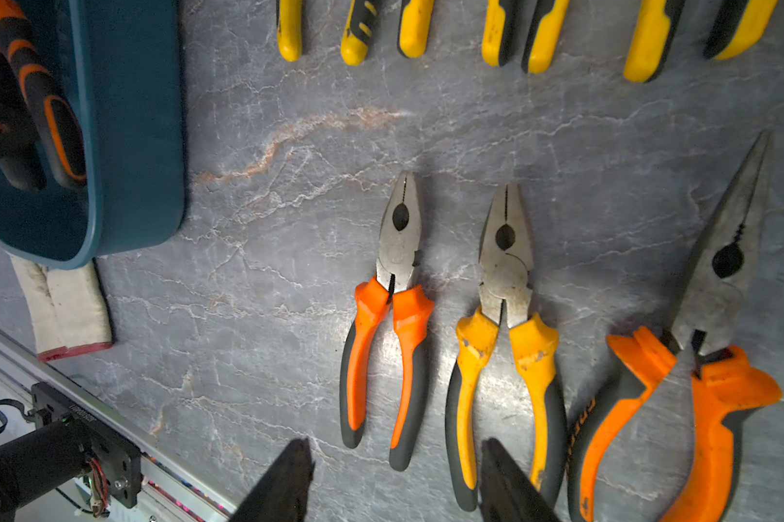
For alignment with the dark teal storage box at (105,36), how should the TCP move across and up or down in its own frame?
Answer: left 16 centimeters, up 12 centimeters
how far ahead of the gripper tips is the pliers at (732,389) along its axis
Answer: 3 centimeters
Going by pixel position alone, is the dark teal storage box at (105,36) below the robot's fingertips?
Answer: no
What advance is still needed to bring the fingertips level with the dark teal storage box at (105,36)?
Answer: 15 centimeters
